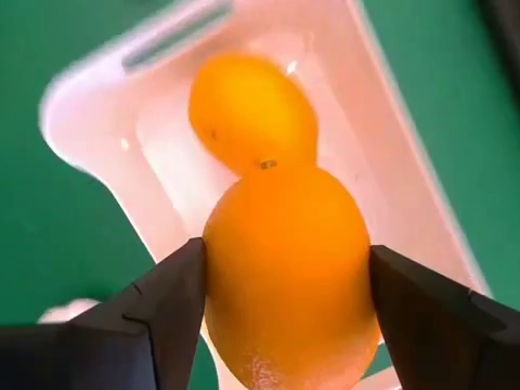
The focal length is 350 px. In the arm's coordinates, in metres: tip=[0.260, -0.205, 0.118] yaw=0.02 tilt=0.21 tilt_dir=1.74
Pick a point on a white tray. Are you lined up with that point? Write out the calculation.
White tray: pixel (116, 130)
Spot straight below the gripper: (296, 255)
Error right in the picture ~ -0.103 m
Error up in the picture ~ 0.042 m
Picture right, in the arm's axes = (cos(yaw), sin(yaw)) = (cos(0.02), sin(0.02)) = (1.000, 0.020)
Picture up, in the arm's axes = (-sin(yaw), cos(yaw)) = (-0.020, 1.000)
Move = error right * picture right + error up * picture up = -0.103 * (1.000, 0.020) + 0.042 * (-0.020, 1.000) = (-0.104, 0.040) m
New position = tip + move = (0.260, -0.205) + (-0.104, 0.040) = (0.156, -0.165) m
Length of the move = sqrt((-0.104)**2 + 0.040**2) = 0.111 m
Lined up (within 0.02 m)? 0.111 >= 0.02, so no
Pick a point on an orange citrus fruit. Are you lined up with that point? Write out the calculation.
Orange citrus fruit: pixel (251, 114)
Spot straight below the gripper: (296, 255)
Error right in the picture ~ -0.018 m
Error up in the picture ~ 0.047 m
Picture right, in the arm's axes = (cos(yaw), sin(yaw)) = (cos(0.02), sin(0.02)) = (1.000, 0.020)
Picture up, in the arm's axes = (-sin(yaw), cos(yaw)) = (-0.020, 1.000)
Move = error right * picture right + error up * picture up = -0.018 * (1.000, 0.020) + 0.047 * (-0.020, 1.000) = (-0.019, 0.047) m
New position = tip + move = (0.260, -0.205) + (-0.019, 0.047) = (0.241, -0.158) m
Length of the move = sqrt((-0.019)**2 + 0.047**2) = 0.051 m
Lined up (within 0.02 m)? 0.051 >= 0.02, so no
